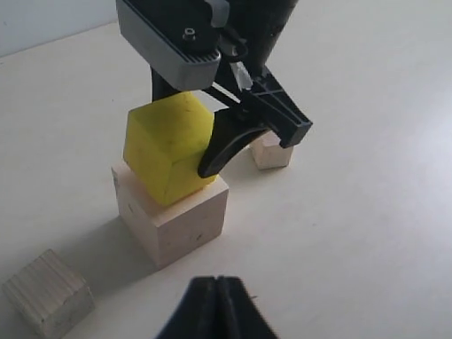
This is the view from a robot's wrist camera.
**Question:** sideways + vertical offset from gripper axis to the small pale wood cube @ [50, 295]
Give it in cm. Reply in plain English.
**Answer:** To center the small pale wood cube @ [50, 295] on the tool axis, the gripper moves 13.4 cm left and 12.9 cm down.

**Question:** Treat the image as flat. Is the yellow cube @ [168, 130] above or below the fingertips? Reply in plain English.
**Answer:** In the image, the yellow cube @ [168, 130] is above the fingertips.

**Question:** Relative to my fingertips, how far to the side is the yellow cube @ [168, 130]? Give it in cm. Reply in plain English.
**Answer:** For the yellow cube @ [168, 130]: 3.7 cm left.

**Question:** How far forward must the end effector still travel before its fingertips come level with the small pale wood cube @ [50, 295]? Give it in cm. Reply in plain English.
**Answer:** Approx. 20.2 cm.

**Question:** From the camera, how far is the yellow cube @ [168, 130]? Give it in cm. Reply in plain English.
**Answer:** Estimated at 32.9 cm.

